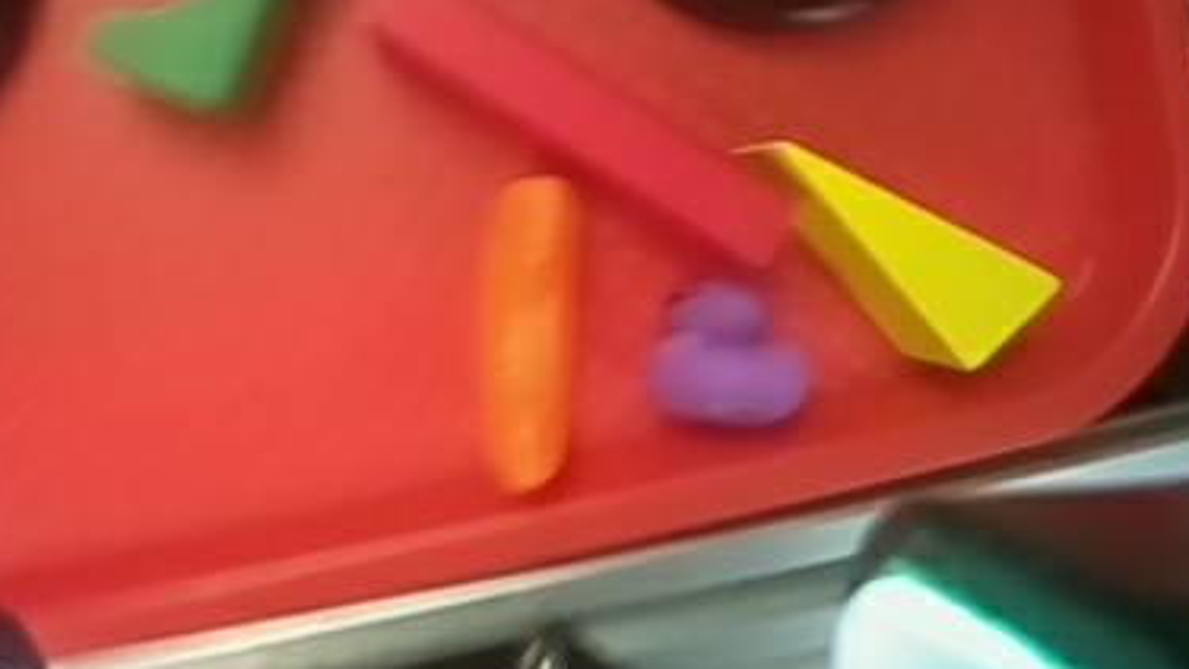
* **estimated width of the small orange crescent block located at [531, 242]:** 2.0 centimetres
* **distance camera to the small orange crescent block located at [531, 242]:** 21.2 centimetres
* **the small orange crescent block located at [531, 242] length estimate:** 6.3 centimetres
